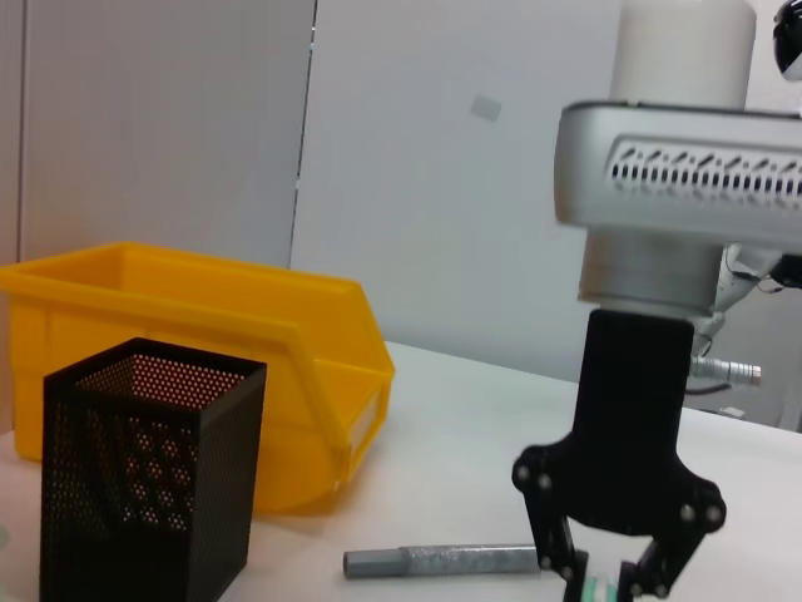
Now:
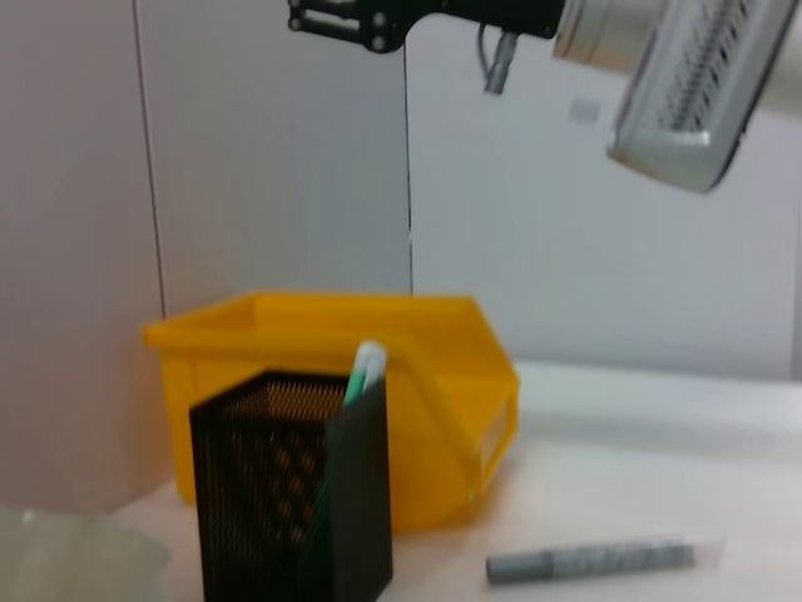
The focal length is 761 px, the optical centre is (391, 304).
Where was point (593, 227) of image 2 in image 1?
[478, 220]
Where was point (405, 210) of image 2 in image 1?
[294, 173]
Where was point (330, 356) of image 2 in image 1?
[205, 330]
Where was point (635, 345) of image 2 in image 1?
[502, 339]
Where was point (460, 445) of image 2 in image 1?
[332, 435]
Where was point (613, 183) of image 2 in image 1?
[503, 180]
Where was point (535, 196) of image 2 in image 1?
[427, 180]
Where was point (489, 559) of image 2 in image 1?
[346, 554]
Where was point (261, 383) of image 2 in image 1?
[126, 354]
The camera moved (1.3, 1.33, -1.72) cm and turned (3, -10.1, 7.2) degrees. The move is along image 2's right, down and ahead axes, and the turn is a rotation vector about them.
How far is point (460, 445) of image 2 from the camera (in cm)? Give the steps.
In image 1: (332, 435)
Lens distortion: small
Corrected for the turn = (332, 435) rotated by (-3, 10.1, -7.2) degrees = (486, 475)
Shift in y = 475 - 445 = 30 px
Pixels from centre = 475 - 304 = 171 px
Depth = (focal length × move down - pixels from centre × move ahead) / shift = (761 × 1.33 - 171 × (-1.72)) / 30 = (1012.13 - (-294.12)) / 30 = 1306.25 / 30 = 43.5 cm
